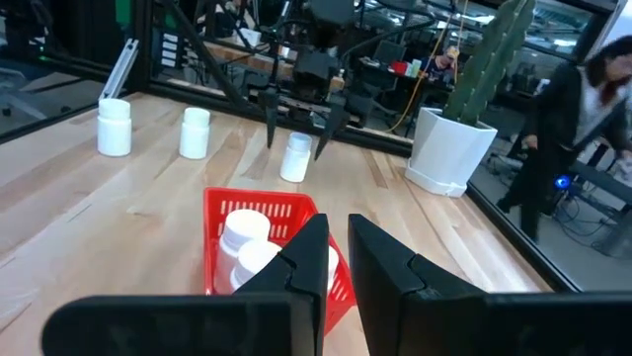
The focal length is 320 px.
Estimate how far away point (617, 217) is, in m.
2.892
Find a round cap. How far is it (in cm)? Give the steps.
Pixel: (247, 227)
Edges: (223, 235), (267, 218)
Span in pixels = sqrt((267 - 223)**2 + (235 - 218)**2) = 47 px
True span ~ 3.8 cm
Distance from the camera = focal length * true span / span in pixels = 320 * 3.8 / 47 = 25.9 cm
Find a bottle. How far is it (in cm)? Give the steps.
Pixel: (115, 108)
Edges: (113, 156), (115, 99)
Span in pixels = sqrt((115 - 113)**2 + (156 - 99)**2) = 57 px
True span ~ 7.9 cm
Distance from the camera = focal length * true span / span in pixels = 320 * 7.9 / 57 = 44.4 cm
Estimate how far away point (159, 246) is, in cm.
31.7
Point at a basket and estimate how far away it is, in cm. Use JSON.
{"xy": [288, 208], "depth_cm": 35.8}
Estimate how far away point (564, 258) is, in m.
2.307
